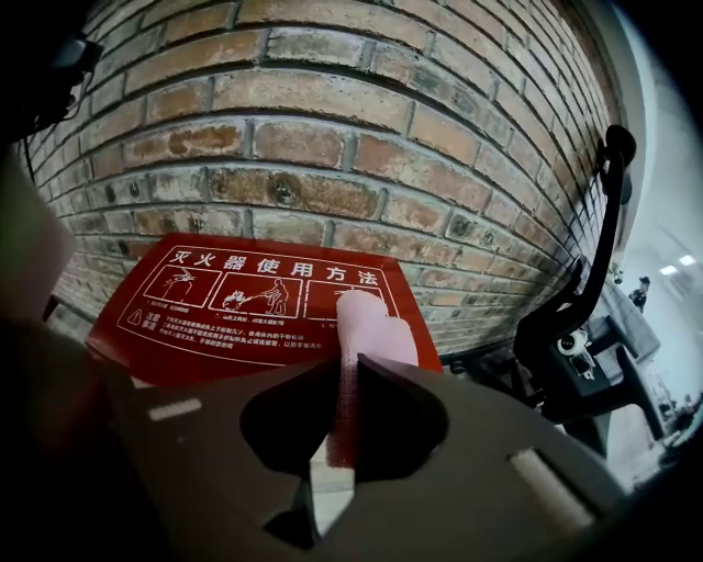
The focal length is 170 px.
### Point (x=325, y=246) is how far from the camera? Report lengths in centimetres. Format: JSON
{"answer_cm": 25.5}

### Tell me how far into the scene point (x=298, y=222) sits, measured from the camera. Report lengths in centimetres. Format: JSON
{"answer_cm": 22.6}

### Does point (x=256, y=363) appear deeper in the image than point (x=330, y=170)? Format: JSON
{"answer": false}

### depth from camera for point (x=219, y=182)
Report lengths in centimetres. Format: JSON
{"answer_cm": 17.0}

### Please report the distance between the lens and point (x=385, y=132). Report lengths in centimetres. Format: JSON
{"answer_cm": 16.5}

